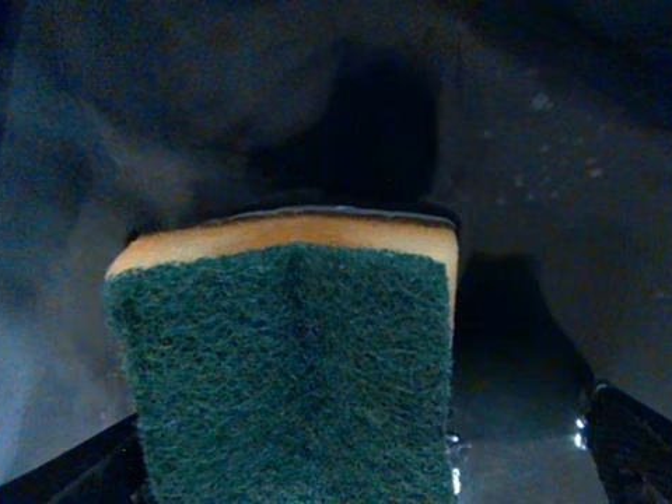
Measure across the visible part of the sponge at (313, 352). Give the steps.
True size ~ 5.2 cm
Edge pixels: (123, 352), (451, 352)
Size in the image = 451 - 123 = 328 px
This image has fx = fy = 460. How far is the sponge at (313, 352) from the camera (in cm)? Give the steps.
Depth = focal length * true size / size in the image = 460 * 5.2 / 328 = 7.3 cm
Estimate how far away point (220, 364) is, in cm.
7.3
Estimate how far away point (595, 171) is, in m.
0.09
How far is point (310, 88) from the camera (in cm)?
8.4
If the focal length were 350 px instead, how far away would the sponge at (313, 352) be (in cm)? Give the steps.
Depth = focal length * true size / size in the image = 350 * 5.2 / 328 = 5.5 cm
